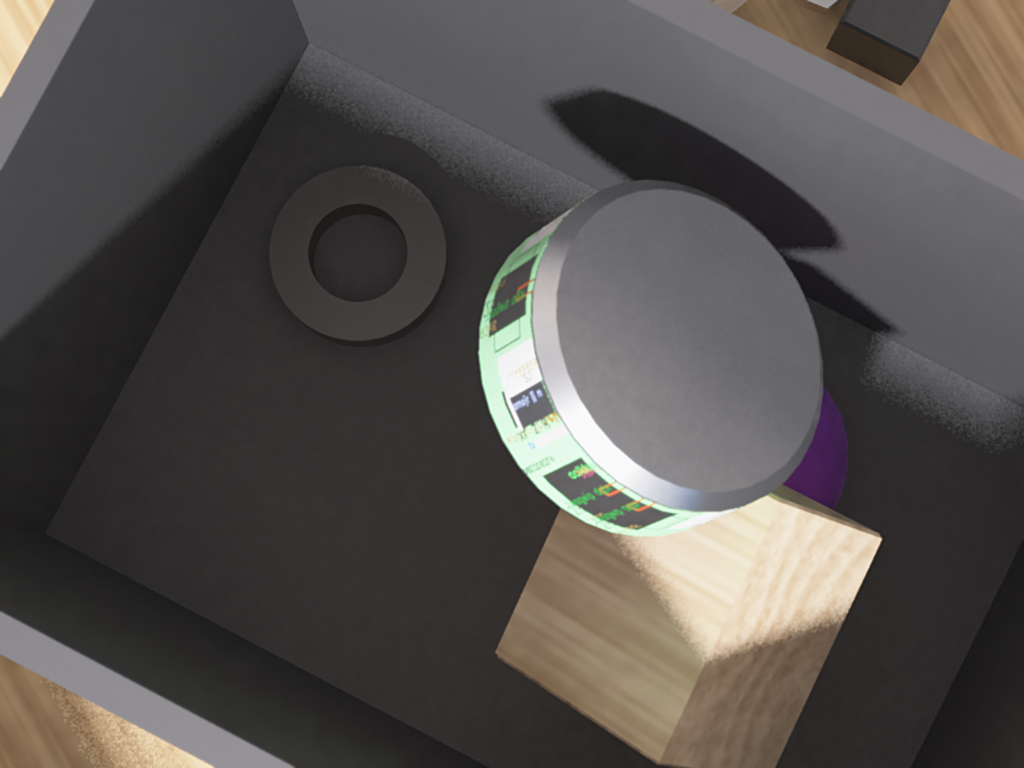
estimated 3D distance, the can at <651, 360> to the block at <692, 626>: 80 mm
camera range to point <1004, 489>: 656 mm
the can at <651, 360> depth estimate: 479 mm
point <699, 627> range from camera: 517 mm
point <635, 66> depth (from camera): 498 mm
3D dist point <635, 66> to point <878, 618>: 235 mm
